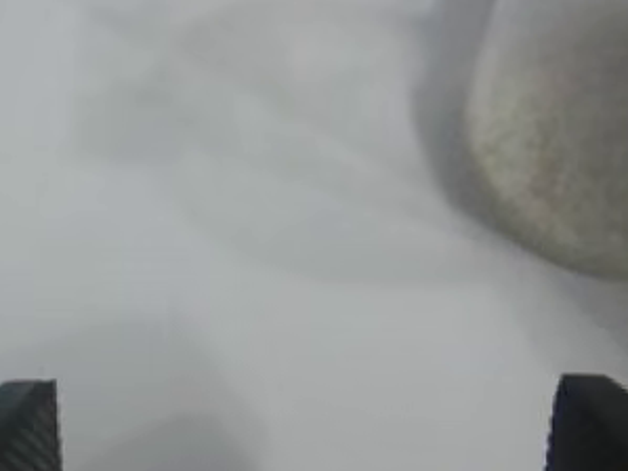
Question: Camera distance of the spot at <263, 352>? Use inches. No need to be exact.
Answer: about 8 in

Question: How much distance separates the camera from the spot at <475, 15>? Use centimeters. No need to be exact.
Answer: about 26 cm

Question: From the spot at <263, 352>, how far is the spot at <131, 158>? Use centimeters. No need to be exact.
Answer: about 5 cm

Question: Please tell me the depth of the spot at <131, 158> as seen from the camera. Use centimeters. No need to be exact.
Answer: about 22 cm

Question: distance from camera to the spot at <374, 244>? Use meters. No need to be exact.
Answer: about 0.22 m

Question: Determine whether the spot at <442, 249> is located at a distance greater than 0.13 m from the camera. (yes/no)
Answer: yes

